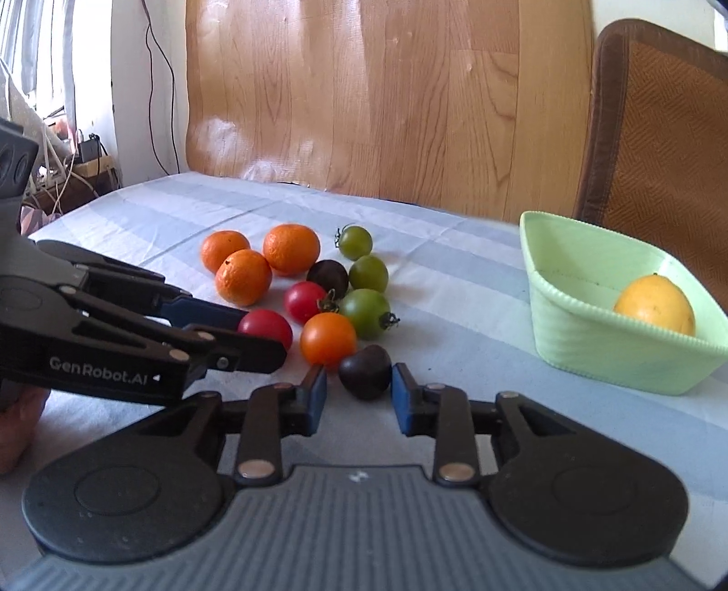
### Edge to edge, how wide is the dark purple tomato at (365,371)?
Close to 2.5 centimetres.

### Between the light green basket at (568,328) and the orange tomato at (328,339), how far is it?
Best guess: 12.4 centimetres.

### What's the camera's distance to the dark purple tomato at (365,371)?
It's roughly 14.8 centimetres from the lens.

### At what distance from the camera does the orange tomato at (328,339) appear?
Roughly 16.5 centimetres.

